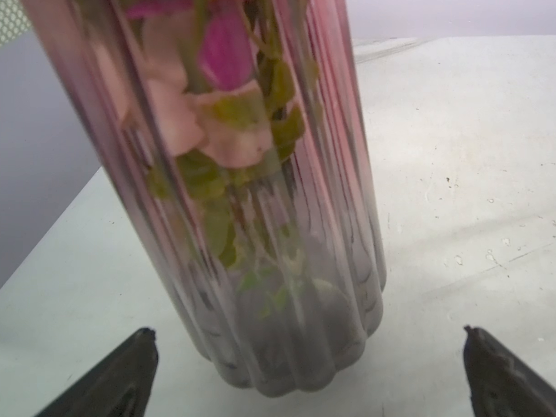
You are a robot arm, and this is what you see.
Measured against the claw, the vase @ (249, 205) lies left.
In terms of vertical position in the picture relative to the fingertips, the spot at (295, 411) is further down.
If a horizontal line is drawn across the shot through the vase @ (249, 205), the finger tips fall below it.
